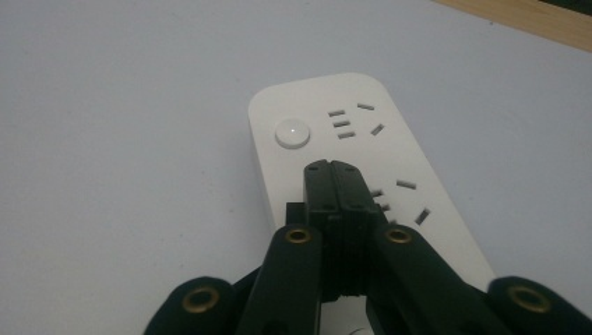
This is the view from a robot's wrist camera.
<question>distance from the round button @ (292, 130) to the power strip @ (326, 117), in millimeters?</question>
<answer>17 millimeters or so.</answer>
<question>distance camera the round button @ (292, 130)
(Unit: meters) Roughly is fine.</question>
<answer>That's 0.13 meters.</answer>
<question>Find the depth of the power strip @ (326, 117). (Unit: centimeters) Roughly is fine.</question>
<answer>Its depth is about 13 centimeters.</answer>
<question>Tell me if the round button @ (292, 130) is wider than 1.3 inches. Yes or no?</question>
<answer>No.</answer>
